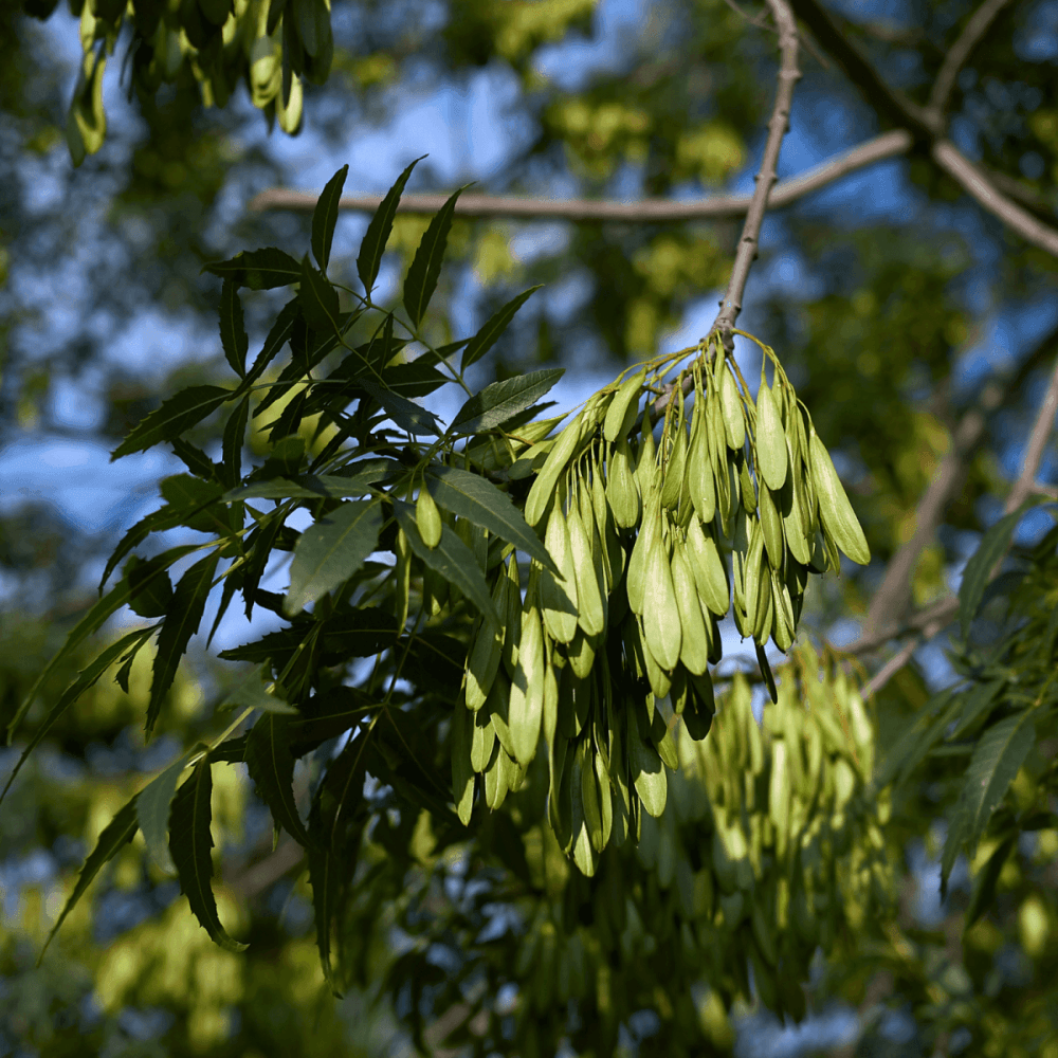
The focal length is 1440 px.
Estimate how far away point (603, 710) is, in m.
0.37
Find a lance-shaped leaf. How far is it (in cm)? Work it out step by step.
Pixel: (335, 840)
Edge pixels: (331, 988), (350, 739)
Span in pixels = sqrt((350 - 331)^2 + (988 - 739)^2) = 250 px
True span: about 6.9 cm
Depth = focal length * true span / span in pixels = 1440 * 6.9 / 250 = 39.7 cm
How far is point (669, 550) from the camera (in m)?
0.36
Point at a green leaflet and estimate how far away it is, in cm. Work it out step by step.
Pixel: (197, 850)
Edge pixels: (195, 765), (222, 947)
Span in pixels = sqrt((222 - 195)^2 + (947 - 765)^2) = 184 px
True span: about 4.7 cm
Depth = focal length * true span / span in pixels = 1440 * 4.7 / 184 = 36.8 cm
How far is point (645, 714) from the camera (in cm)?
36.7
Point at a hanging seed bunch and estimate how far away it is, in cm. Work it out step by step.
Pixel: (643, 590)
Edge pixels: (466, 815), (779, 366)
Span in pixels = sqrt((779 - 466)^2 + (815 - 366)^2) = 547 px
True span: about 13.7 cm
Depth = focal length * true span / span in pixels = 1440 * 13.7 / 547 = 36.1 cm
